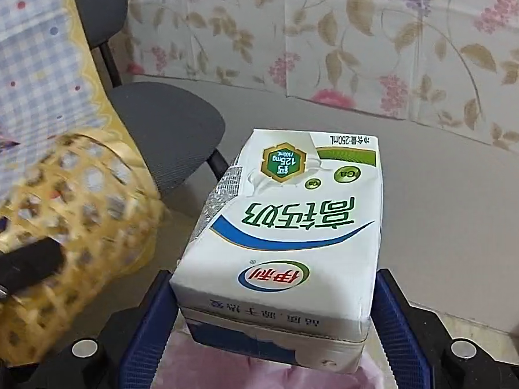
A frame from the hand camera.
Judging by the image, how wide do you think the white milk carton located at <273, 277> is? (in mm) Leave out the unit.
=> 67
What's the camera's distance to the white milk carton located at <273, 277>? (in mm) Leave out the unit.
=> 111
